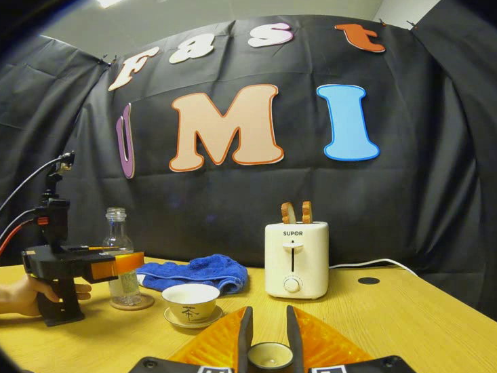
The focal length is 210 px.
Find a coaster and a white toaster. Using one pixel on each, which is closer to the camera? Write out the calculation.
Coaster: at (146, 302), depth ≈ 34.2 cm
White toaster: at (297, 241), depth ≈ 39.4 cm
Compare the depths: 34.2 < 39.4
Closer to the camera: coaster
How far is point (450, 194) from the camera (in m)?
0.49
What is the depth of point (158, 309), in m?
0.33
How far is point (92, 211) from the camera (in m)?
0.77
